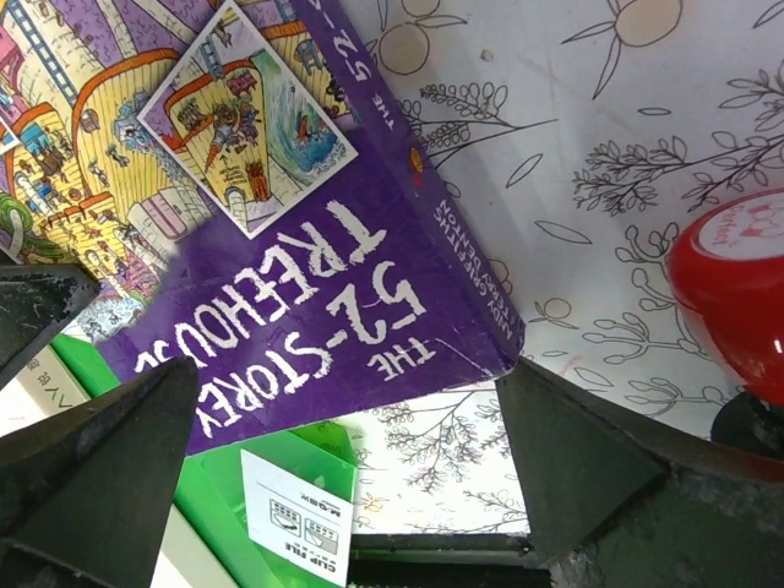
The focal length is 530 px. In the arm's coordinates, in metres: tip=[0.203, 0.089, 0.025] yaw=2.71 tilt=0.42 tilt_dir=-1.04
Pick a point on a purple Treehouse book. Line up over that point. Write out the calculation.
Purple Treehouse book: at (190, 141)
Spot straight below the gripper: (346, 365)
Error right in the image ≈ -0.037 m
Error up in the image ≈ 0.060 m
Image right, in the arm's axes = (cos(yaw), sin(yaw)) = (cos(2.71), sin(2.71)) = (-0.908, 0.418)
Image up, in the arm's axes = (-sin(yaw), cos(yaw)) = (-0.418, -0.908)
Move = error right · image right + error up · image up = -0.037 · (-0.908, 0.418) + 0.060 · (-0.418, -0.908) = (0.009, -0.070) m
Target = tip + move = (0.203, 0.089) + (0.009, -0.070) = (0.212, 0.019) m
Length of the move = √(0.009² + (-0.070)²) = 0.071 m
Lined up before the move (within 0.02 m)? 0.071 ≥ 0.02, so no
